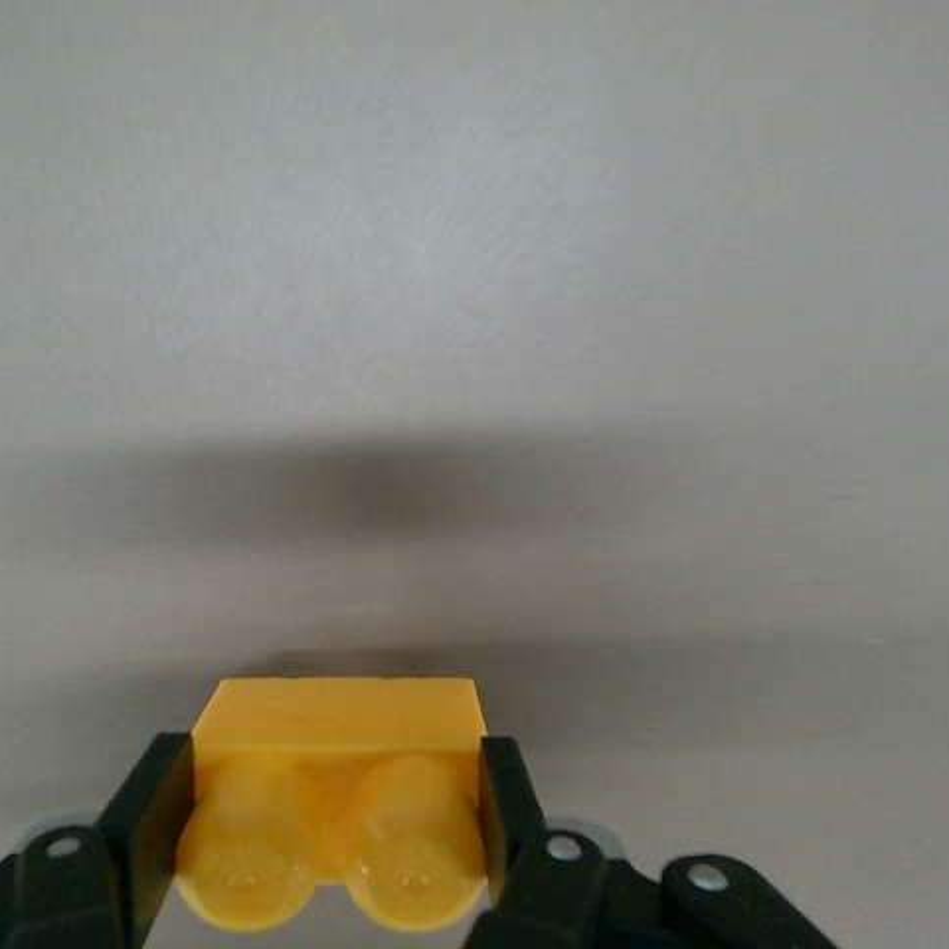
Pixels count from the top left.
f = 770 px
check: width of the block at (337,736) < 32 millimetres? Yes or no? No.
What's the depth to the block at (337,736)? 151 millimetres.
